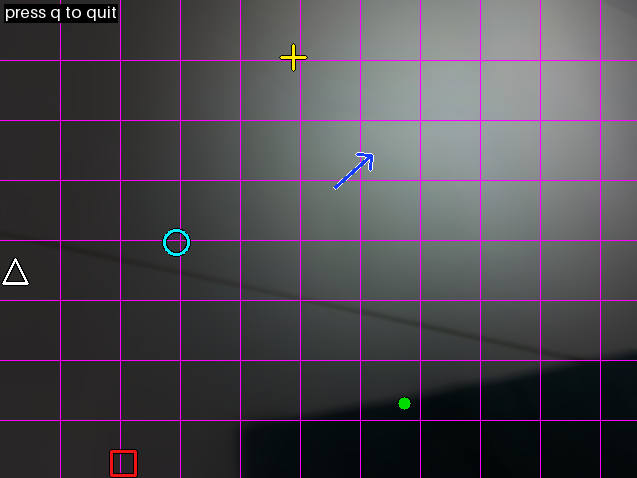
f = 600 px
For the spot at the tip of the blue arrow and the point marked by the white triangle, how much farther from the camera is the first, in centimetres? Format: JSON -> {"answer_cm": 15.5}
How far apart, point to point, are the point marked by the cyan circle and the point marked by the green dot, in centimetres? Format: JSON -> {"answer_cm": 14.7}
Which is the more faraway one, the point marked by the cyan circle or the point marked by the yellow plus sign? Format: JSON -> {"answer": "point marked by the yellow plus sign"}
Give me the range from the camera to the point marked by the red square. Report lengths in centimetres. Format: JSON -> {"answer_cm": 25.0}
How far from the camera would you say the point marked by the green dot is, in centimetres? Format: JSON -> {"answer_cm": 31.9}
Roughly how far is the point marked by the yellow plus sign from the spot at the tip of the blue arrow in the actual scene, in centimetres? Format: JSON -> {"answer_cm": 10.3}
